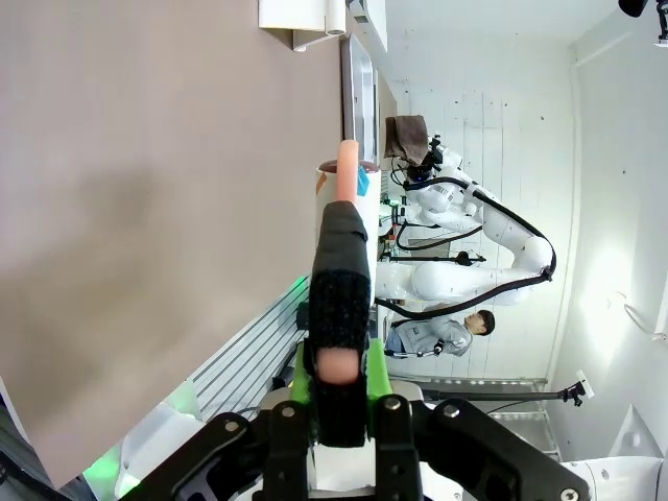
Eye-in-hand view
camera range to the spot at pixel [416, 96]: 4.00 m
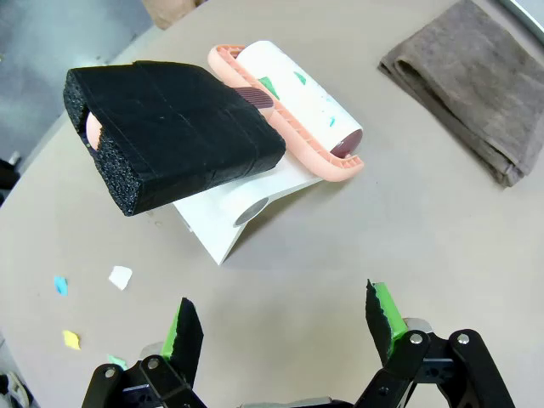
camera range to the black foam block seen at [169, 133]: 0.11 m
